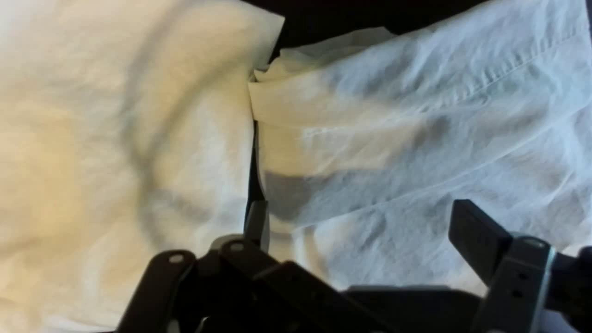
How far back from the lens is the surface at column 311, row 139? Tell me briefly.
In this image, the depth of the surface at column 311, row 139 is roughly 171 mm.
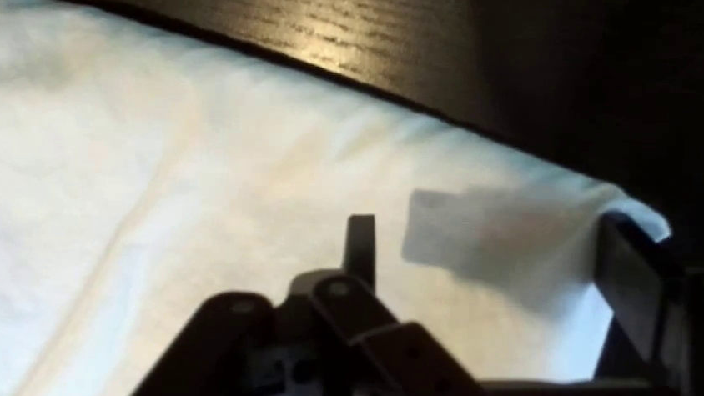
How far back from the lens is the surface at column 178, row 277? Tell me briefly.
In this image, the depth of the surface at column 178, row 277 is roughly 215 mm.
